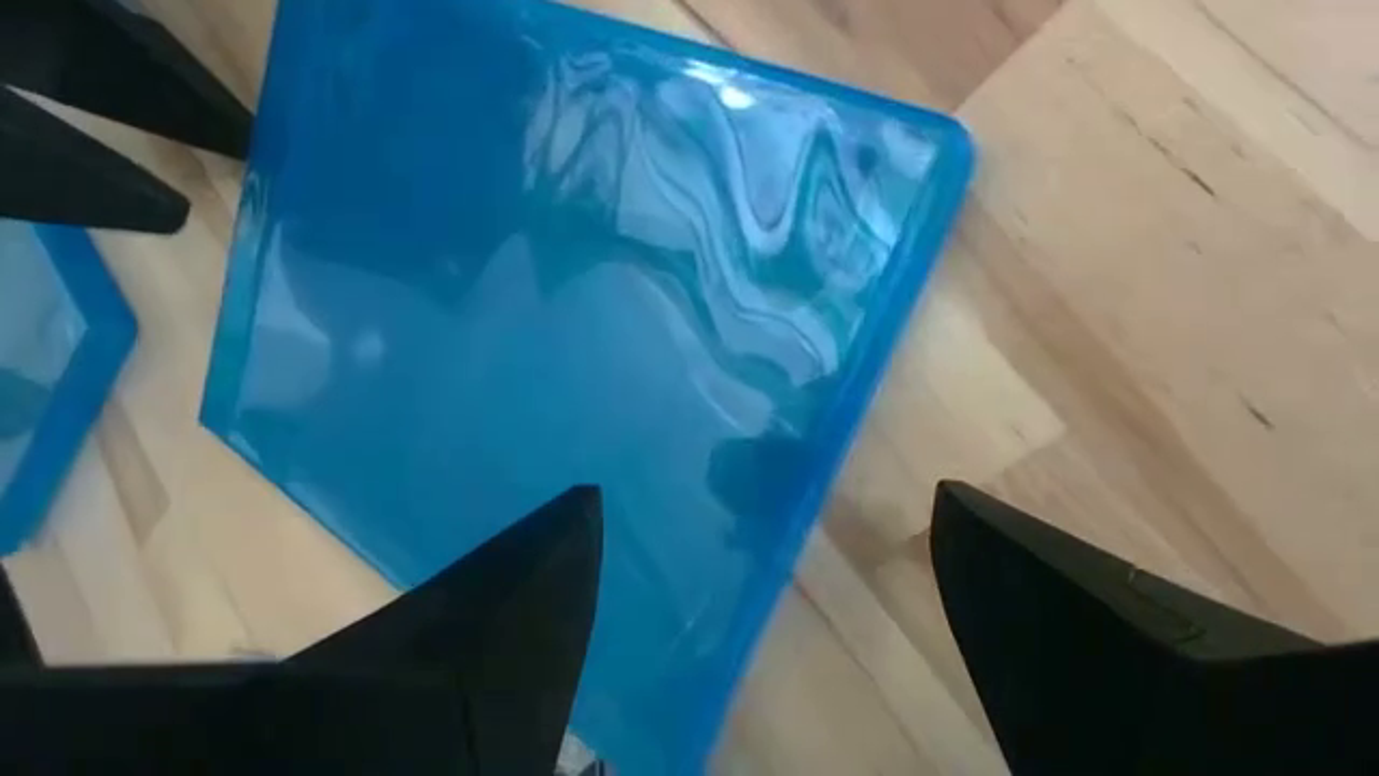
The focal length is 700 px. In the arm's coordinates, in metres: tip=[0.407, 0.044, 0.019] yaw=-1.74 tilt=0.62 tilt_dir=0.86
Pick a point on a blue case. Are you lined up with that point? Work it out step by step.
Blue case: pixel (591, 227)
Spot straight below the gripper: (819, 487)
Offset right in the image: about -0.048 m
Offset up in the image: about 0.051 m
Image right, in the arm's axes = (cos(yaw), sin(yaw)) = (cos(-1.74), sin(-1.74)) = (-0.168, -0.986)
Image up, in the arm's axes = (-sin(yaw), cos(yaw)) = (0.986, -0.168)
Move = offset right * image right + offset up * image up = -0.048 * (-0.168, -0.986) + 0.051 * (0.986, -0.168) = (0.058, 0.039) m
Target = tip + move = (0.407, 0.044) + (0.058, 0.039) = (0.465, 0.083) m
Length of the move = sqrt(0.058^2 + 0.039^2) = 0.070 m
Lined up (within 0.02 m)? 0.070 >= 0.02, so no
